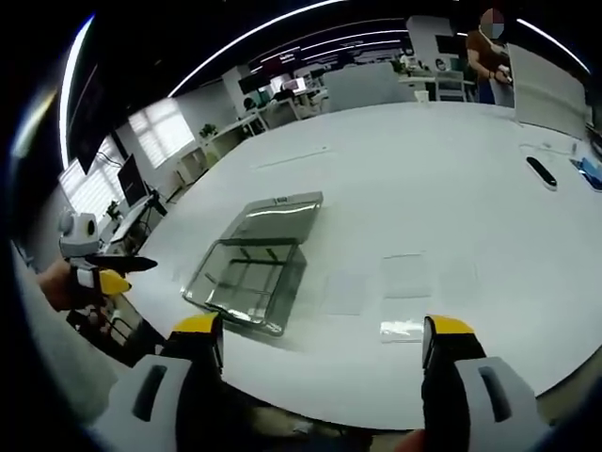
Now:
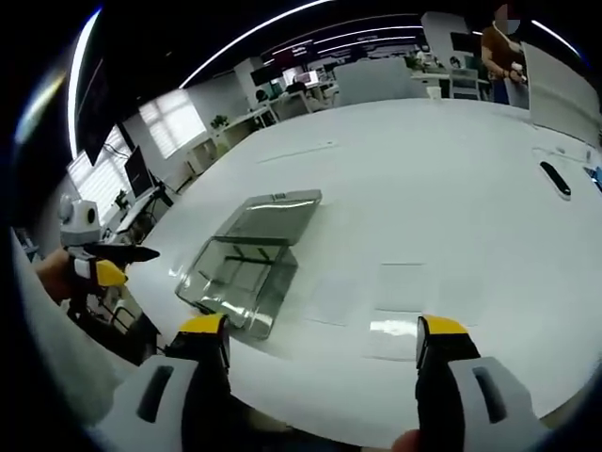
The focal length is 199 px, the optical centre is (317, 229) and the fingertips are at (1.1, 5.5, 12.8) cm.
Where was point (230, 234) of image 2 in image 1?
[236, 236]
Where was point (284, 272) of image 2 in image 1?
[295, 270]
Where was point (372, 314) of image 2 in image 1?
[382, 302]
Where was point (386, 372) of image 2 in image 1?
[400, 355]
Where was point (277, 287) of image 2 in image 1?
[289, 285]
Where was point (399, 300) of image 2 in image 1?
[405, 288]
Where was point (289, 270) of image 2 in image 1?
[299, 268]
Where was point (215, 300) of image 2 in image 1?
[224, 302]
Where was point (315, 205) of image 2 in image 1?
[317, 208]
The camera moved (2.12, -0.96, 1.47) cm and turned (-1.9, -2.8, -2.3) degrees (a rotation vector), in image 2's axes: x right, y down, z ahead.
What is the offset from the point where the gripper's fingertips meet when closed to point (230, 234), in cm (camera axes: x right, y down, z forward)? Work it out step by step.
Match in image 1: (236, 236)
Lens distortion: small
Corrected for the turn = (236, 236) rotated by (1.9, 2.8, 2.3) degrees = (247, 226)
Disparity in x = 247 - 230 = 17 px
Pixels from centre = 247 - 317 = -70 px
Depth = (focal length · move right - pixels from centre · move ahead) / disparity = (199 · 2.12 - (-70) · 1.47) / 17 = (421.88 - (-102.9)) / 17 = 524.78 / 17 = 30.9 cm
Right of the camera ≈ -14.3 cm
Down from the camera ≈ 0.7 cm
Offset = (right, down, depth) - fingertips = (-14.3, 0.7, 30.9) - (1.1, 5.5, 12.8) = (-15.4, -4.8, 18.1) cm
Between the fingers? no
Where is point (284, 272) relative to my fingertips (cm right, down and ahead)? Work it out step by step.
Match in image 1: (295, 270)
Lens distortion: small
Corrected for the turn = (295, 270) rotated by (1.9, 2.8, 2.3) degrees = (303, 262)
Disparity in x = 303 - 284 = 19 px
Pixels from centre = 303 - 317 = -14 px
Depth = (focal length · move right - pixels from centre · move ahead) / disparity = (199 · 2.12 - (-14) · 1.47) / 19 = (421.88 - (-20.58)) / 19 = 442.46 / 19 = 23.3 cm
Right of the camera ≈ -3.9 cm
Down from the camera ≈ 5.2 cm
Offset = (right, down, depth) - fingertips = (-3.9, 5.2, 23.3) - (1.1, 5.5, 12.8) = (-5.0, -0.3, 10.5) cm
Between the fingers? no
